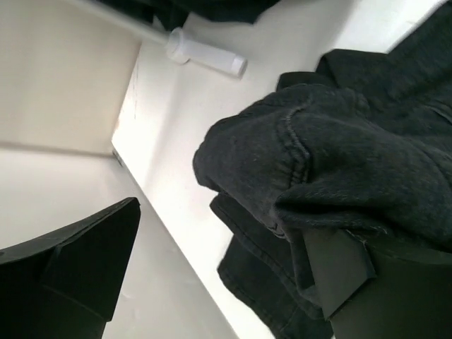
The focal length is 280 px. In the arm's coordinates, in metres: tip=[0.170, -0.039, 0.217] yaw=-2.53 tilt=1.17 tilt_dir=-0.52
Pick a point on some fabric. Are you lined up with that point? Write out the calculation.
Fabric: at (346, 148)
Where the gripper would land if lowered straight down: (236, 198)
Offset right in the image ≈ 0.059 m
Offset up in the image ≈ 0.023 m
Image right, in the arm's axes = (cos(yaw), sin(yaw)) = (cos(-2.53), sin(-2.53)) = (-0.819, -0.574)
Image up, in the arm's axes = (-sin(yaw), cos(yaw)) = (0.574, -0.819)
Move = offset right · image right + offset up · image up = 0.059 · (-0.819, -0.574) + 0.023 · (0.574, -0.819) = (-0.035, -0.053) m
New position = tip + move = (0.170, -0.039) + (-0.035, -0.053) = (0.135, -0.092) m
Length of the move = √((-0.035)² + (-0.053)²) = 0.064 m
Lined up (within 0.02 m)? 0.064 ≥ 0.02, so no
